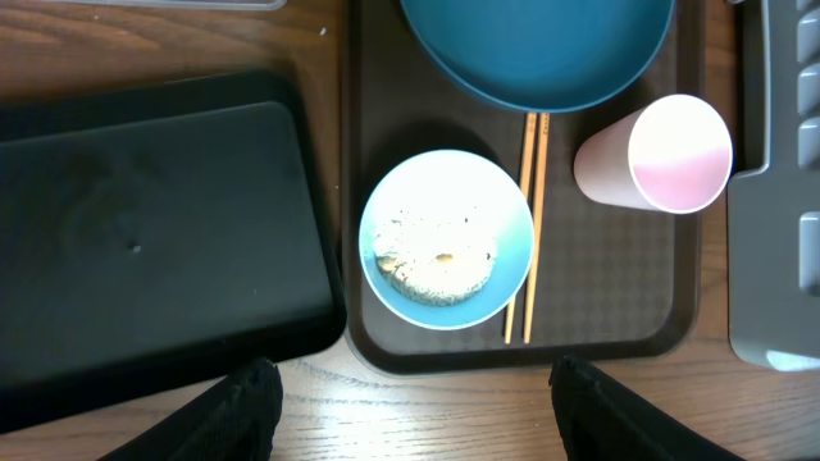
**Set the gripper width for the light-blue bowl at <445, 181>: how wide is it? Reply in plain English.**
To grasp the light-blue bowl at <445, 181>, the gripper must open about 12 cm.

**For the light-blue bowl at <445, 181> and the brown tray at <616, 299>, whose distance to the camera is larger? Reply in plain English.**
Checking the light-blue bowl at <445, 181> against the brown tray at <616, 299>, the farther from the camera turns out to be the brown tray.

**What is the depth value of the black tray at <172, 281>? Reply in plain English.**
The black tray at <172, 281> appears at a camera distance of 29 cm.

